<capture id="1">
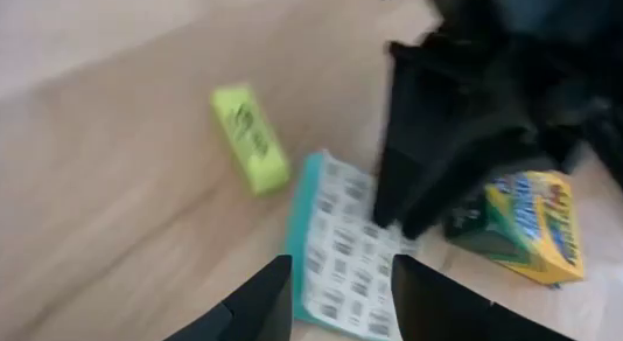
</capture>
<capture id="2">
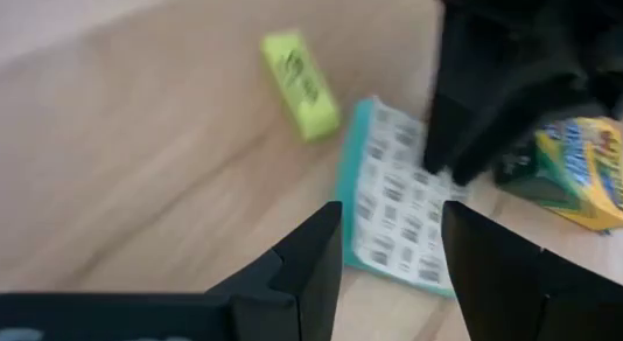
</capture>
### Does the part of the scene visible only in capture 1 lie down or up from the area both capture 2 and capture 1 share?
up

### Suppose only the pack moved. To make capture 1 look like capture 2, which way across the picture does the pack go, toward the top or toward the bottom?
toward the top

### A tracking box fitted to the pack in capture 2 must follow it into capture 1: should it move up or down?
down

